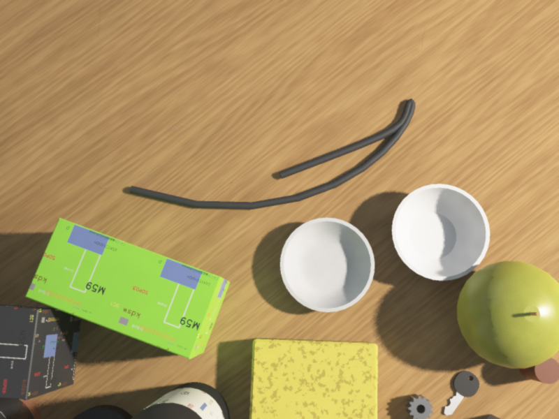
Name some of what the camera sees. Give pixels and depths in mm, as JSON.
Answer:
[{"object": "key", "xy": [462, 390], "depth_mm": 493}, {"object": "box", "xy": [128, 289], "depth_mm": 437}, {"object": "gear", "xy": [423, 409], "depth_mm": 483}, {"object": "bowl", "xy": [327, 265], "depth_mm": 510}]

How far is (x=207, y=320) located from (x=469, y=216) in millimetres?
237

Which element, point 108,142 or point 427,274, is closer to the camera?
point 427,274

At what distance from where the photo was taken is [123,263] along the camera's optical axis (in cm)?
44.0

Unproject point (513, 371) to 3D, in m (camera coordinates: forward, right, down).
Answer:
(0.498, 0.197, 0.136)

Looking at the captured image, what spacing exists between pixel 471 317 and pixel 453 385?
0.078m

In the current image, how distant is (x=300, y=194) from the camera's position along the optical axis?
0.519 meters

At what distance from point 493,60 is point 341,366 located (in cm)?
31.1

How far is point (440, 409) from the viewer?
49.3 centimetres

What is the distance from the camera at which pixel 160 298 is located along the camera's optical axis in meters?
0.436

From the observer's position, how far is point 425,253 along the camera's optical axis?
51.2 centimetres

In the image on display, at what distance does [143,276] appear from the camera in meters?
0.438

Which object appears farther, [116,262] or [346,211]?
[346,211]

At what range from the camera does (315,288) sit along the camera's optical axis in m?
0.507

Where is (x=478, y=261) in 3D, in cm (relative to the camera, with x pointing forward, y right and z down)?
(48.3, 16.3, 4.2)

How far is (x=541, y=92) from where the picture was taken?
1.771ft

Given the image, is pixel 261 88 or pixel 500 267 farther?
pixel 261 88

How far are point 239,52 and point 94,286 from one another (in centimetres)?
25.1
